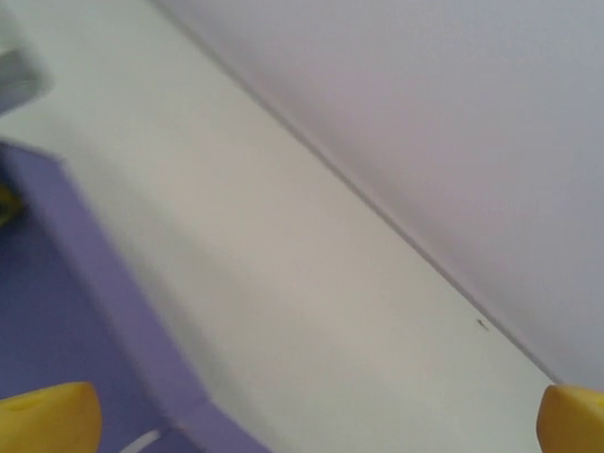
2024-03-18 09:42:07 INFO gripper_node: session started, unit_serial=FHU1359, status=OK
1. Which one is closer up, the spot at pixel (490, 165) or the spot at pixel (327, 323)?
The spot at pixel (327, 323)
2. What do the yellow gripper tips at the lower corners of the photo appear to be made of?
They appear to be made of a smooth plastic or rubber-like material.
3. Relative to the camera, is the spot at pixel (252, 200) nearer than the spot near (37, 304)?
No
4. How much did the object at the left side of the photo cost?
The photo does not show its price, so I cannot tell.
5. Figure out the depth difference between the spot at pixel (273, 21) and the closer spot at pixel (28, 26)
~13.6 cm
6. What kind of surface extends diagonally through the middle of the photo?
It is a plain, pale, off-white surface.
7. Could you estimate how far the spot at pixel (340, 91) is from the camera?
~57.5 cm
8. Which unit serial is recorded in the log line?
The recorded unit serial is FHU1359.
